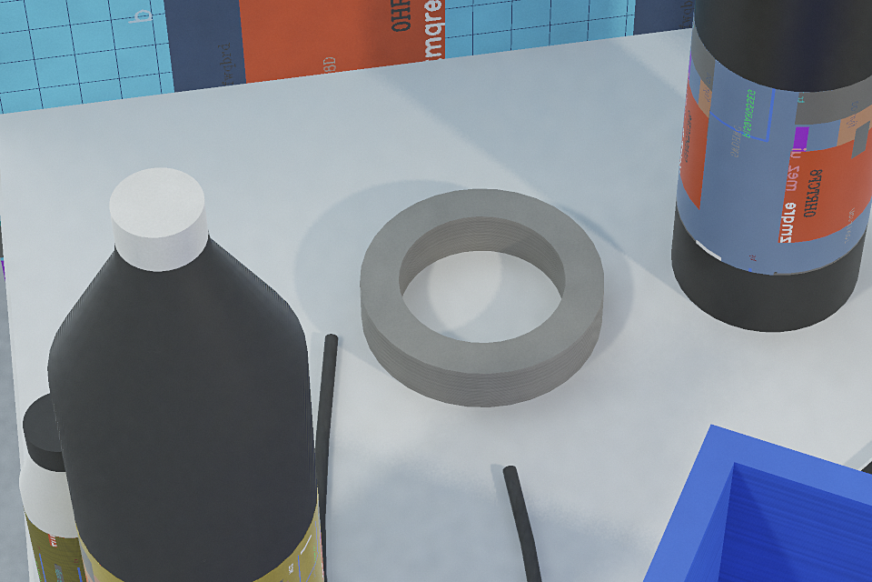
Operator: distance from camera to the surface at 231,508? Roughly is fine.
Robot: About 86 cm.
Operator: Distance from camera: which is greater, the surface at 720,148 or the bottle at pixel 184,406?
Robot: The surface at 720,148.
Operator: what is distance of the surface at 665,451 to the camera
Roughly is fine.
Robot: About 113 cm.
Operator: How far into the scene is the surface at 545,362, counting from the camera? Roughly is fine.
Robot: About 113 cm.
